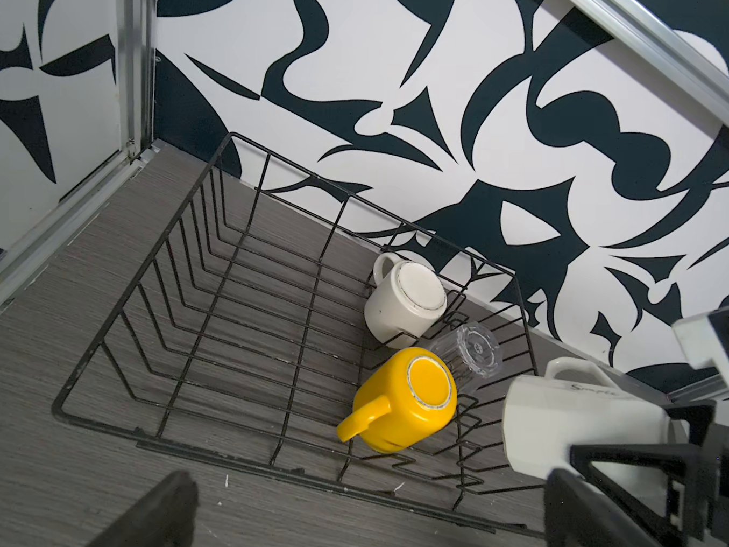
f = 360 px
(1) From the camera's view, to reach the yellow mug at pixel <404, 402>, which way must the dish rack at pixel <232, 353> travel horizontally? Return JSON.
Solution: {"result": "right"}
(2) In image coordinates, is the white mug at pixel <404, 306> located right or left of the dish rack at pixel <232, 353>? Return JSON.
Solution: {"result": "right"}
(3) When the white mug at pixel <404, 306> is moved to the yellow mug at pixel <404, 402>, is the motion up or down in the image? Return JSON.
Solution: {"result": "down"}
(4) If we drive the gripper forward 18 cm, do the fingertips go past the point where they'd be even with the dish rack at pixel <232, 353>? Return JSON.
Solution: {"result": false}
